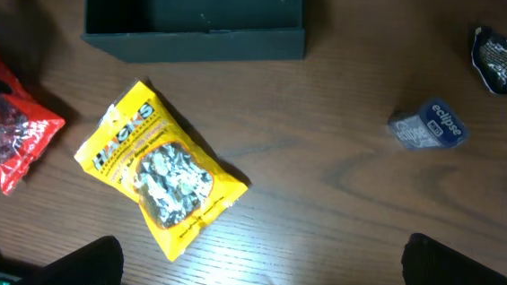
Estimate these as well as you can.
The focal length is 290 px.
<question>which way should the gripper go, right or left, to give the box at pixel (148, 25) more room?
A: right B: left</question>
<answer>A</answer>
<question>Can you say whether moving the gripper left would take it toward the yellow crinkled foil snack packet?
A: Yes B: No</question>
<answer>A</answer>
<question>In the image, should the yellow crinkled foil snack packet move up or down to reach the box at pixel (148, 25)?
A: up B: down</question>
<answer>A</answer>
